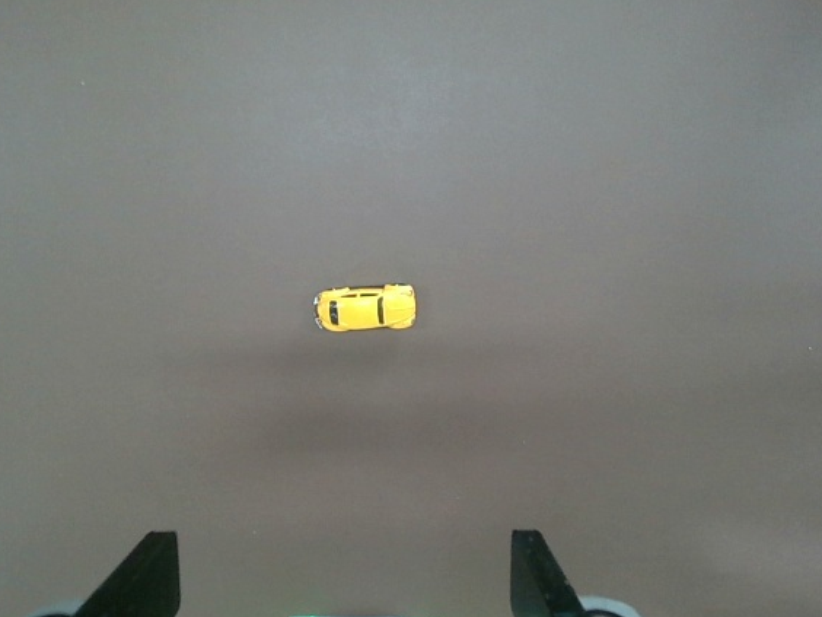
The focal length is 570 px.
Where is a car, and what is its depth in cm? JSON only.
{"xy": [363, 308], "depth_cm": 59.6}
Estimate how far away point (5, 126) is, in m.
0.591
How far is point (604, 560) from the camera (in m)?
0.694
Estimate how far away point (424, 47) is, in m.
0.571
